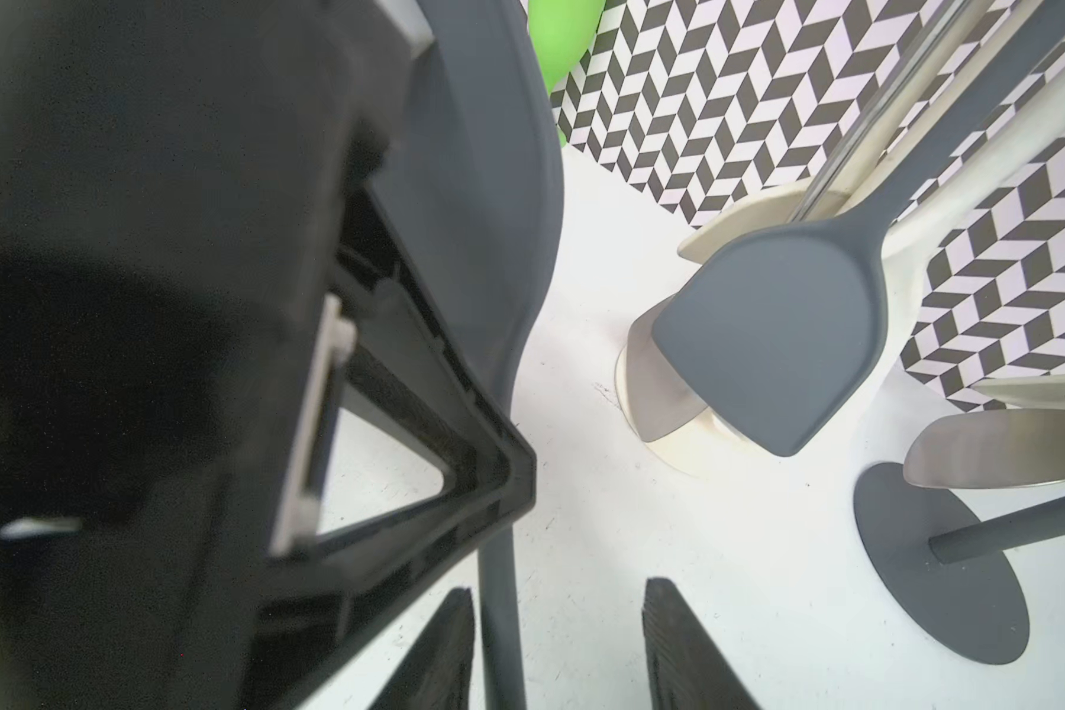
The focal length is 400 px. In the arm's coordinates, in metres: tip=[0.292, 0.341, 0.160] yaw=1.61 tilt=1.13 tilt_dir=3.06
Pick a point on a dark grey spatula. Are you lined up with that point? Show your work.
Dark grey spatula: at (771, 331)
Going straight down, the gripper lands at: (450, 645)
Offset right in the picture ≈ 0.115 m
Offset up in the picture ≈ 0.104 m
Picture right, in the arm's axes = (cos(yaw), sin(yaw)) = (cos(1.61), sin(1.61)) = (-0.039, 0.999)
Picture up, in the arm's axes = (-sin(yaw), cos(yaw)) = (-0.999, -0.039)
Move = offset right · picture right + offset up · picture up = 0.115 · (-0.039, 0.999) + 0.104 · (-0.999, -0.039) = (-0.108, 0.111) m
Target = tip + move = (0.292, 0.341) + (-0.108, 0.111) = (0.184, 0.452) m
Distance to move = √((-0.108)² + 0.111²) = 0.155 m
Lined up (within 0.02 m)? 0.155 ≥ 0.02, so no
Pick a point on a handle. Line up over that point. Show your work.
Handle: at (988, 161)
Going straight down, the gripper lands at: (450, 645)
Offset right in the picture ≈ 0.153 m
Offset up in the picture ≈ 0.125 m
Picture right, in the arm's axes = (cos(yaw), sin(yaw)) = (cos(1.61), sin(1.61)) = (-0.039, 0.999)
Picture up, in the arm's axes = (-sin(yaw), cos(yaw)) = (-0.999, -0.039)
Move = offset right · picture right + offset up · picture up = 0.153 · (-0.039, 0.999) + 0.125 · (-0.999, -0.039) = (-0.131, 0.148) m
Target = tip + move = (0.292, 0.341) + (-0.131, 0.148) = (0.161, 0.489) m
Distance to move = √((-0.131)² + 0.148²) = 0.198 m
Lined up before the move (within 0.02 m)? 0.198 ≥ 0.02, so no
